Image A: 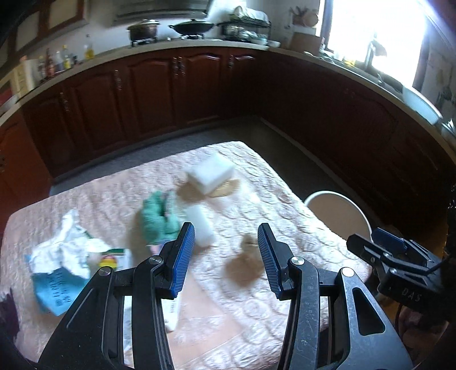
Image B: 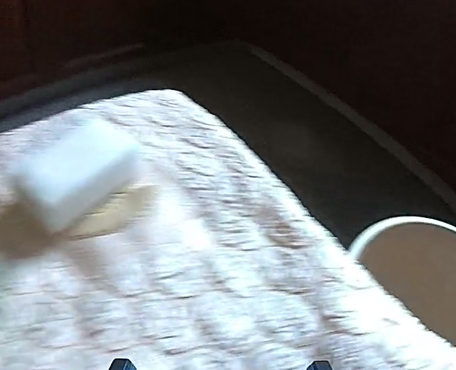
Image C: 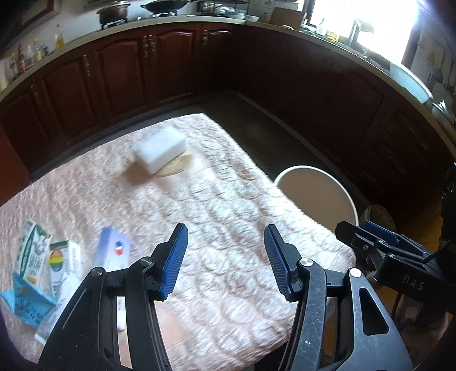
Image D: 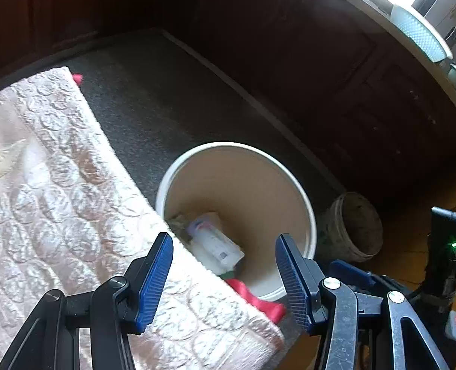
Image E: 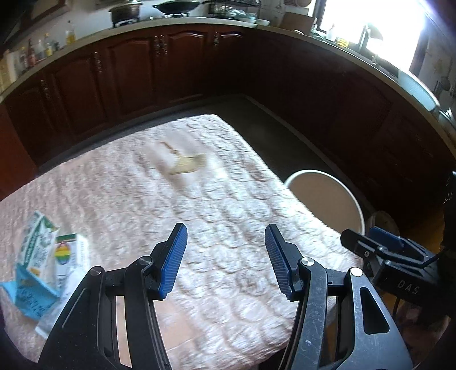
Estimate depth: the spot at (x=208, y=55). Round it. Approx. 105 cm
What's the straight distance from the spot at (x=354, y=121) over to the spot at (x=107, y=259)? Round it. Approx. 124 cm
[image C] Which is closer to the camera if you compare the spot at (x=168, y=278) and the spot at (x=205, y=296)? The spot at (x=168, y=278)
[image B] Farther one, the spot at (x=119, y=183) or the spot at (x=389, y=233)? The spot at (x=389, y=233)
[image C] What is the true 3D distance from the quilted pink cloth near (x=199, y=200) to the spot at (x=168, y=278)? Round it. Approx. 19 cm
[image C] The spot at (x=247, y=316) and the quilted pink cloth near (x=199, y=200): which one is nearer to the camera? The spot at (x=247, y=316)
